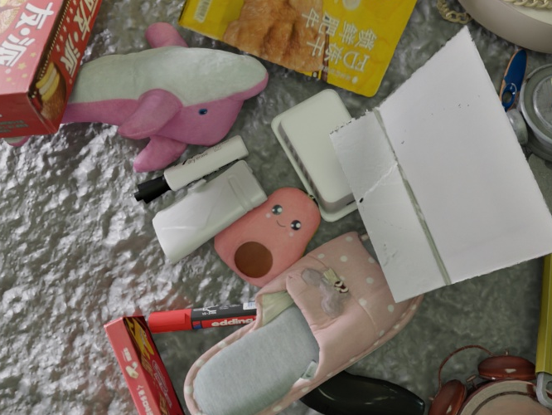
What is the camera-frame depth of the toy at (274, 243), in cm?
77.3
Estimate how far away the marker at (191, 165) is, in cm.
79.8
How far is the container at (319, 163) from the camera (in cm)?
79.0
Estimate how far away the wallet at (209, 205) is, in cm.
76.3
